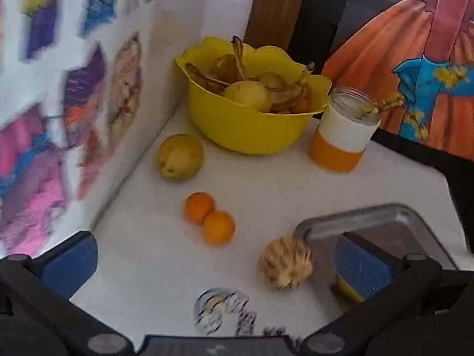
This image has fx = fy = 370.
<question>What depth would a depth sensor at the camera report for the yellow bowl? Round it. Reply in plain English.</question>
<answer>I'd say 45 centimeters.</answer>
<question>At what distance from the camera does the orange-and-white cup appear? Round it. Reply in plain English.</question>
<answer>47 centimeters from the camera.</answer>
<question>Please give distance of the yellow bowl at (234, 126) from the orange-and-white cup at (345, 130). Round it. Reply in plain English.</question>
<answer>Just about 15 centimeters.</answer>
